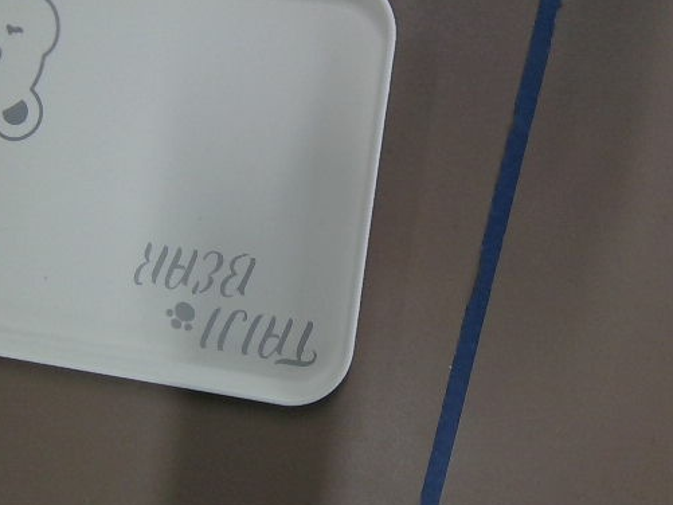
Query: Quick one: depth of pixel (417, 160)? In mm, please. No need to be exact.
Result: Roughly 317 mm.
Query: Tell me the distance from the camera to pixel (259, 6). In mm, please. No need to be exact.
Result: Maybe 320 mm.
Query: Is pixel (611, 255) less than 700 mm out from the lens?
Result: Yes
Query: Report the point-to-point distance between pixel (417, 160) and pixel (259, 6). In mm, please. No need to be exact.
Result: It comes to 114 mm.
Query: Give me the direct distance from pixel (649, 425) to pixel (611, 255). In mm, please. No need to be exact.
Result: It's about 87 mm.
Query: For this image, is pixel (649, 425) less than 800 mm away from the camera?
Result: Yes
Query: From the camera, how far is pixel (442, 117)? In mm, please. No need to be exact.
Result: 314 mm.
